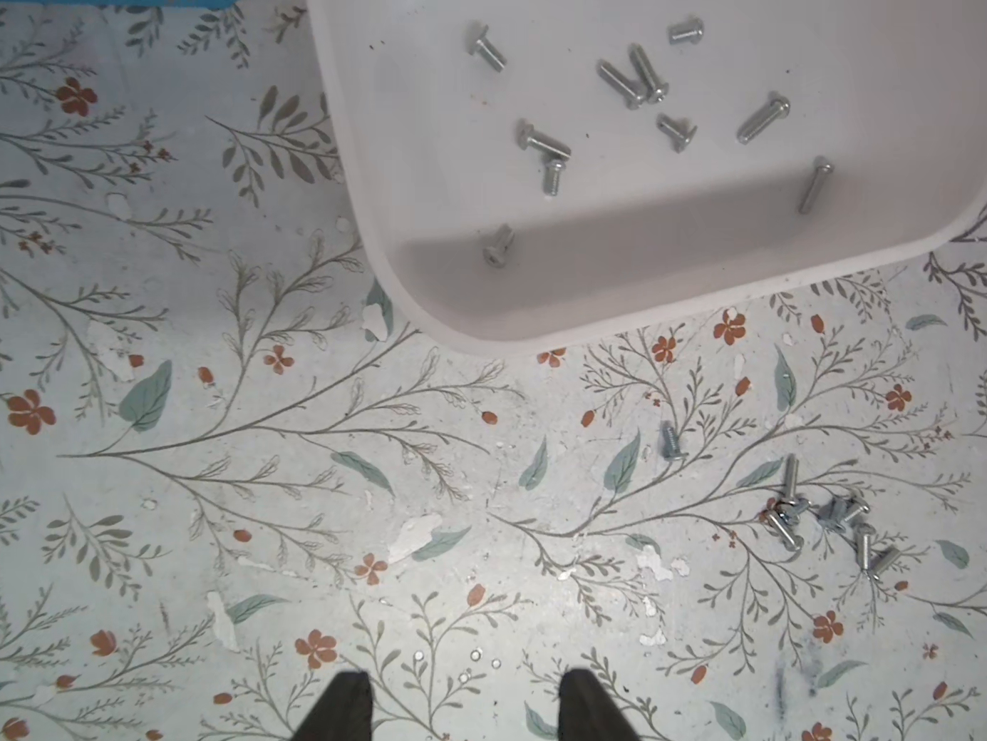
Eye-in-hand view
Work out how far left or right the screw located at (779,105) is from the claw. Give it in centimeters. Digits only. Count right as positive.
=> 14.6
what's the forward distance to the screw located at (779,105) from the fingertips along the gripper's axis
Give it in centimeters. Digits only.
=> 20.8
image from the wrist: is it up or down to get on the screw located at (779,105)
=> up
